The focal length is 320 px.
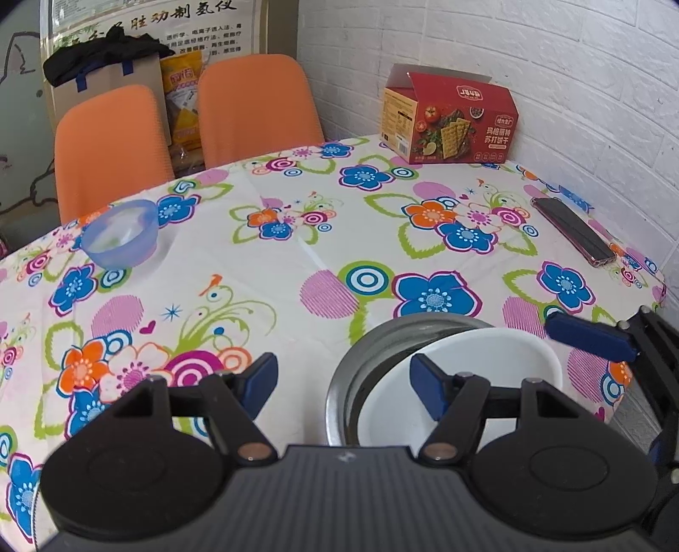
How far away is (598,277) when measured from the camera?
0.324 metres

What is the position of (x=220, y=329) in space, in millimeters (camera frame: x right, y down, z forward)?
(-108, 39, 245)

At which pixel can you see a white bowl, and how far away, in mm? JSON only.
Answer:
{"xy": [501, 361], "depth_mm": 160}

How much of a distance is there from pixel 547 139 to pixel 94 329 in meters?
0.733

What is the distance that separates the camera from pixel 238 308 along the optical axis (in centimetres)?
26.2

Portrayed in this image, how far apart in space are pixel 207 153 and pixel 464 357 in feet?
2.848

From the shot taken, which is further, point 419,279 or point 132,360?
point 419,279

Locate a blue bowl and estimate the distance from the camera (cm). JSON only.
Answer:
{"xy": [121, 234], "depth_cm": 31.1}

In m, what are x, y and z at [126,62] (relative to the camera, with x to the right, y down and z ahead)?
(-0.755, -0.741, 0.659)

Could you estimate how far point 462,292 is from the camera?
0.958 ft

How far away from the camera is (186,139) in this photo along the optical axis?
0.991m

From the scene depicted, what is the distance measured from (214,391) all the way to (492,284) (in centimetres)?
28.9

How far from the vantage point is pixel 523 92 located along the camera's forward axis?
0.462 meters

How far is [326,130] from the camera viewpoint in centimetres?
114.4

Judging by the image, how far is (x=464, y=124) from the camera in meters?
0.462

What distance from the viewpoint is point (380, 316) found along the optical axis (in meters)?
0.266

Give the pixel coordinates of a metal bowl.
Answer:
[382,340]

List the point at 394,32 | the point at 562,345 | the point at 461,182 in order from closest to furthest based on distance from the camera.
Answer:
1. the point at 562,345
2. the point at 461,182
3. the point at 394,32

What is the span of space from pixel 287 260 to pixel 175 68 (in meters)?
1.126

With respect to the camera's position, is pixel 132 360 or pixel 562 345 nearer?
pixel 132 360
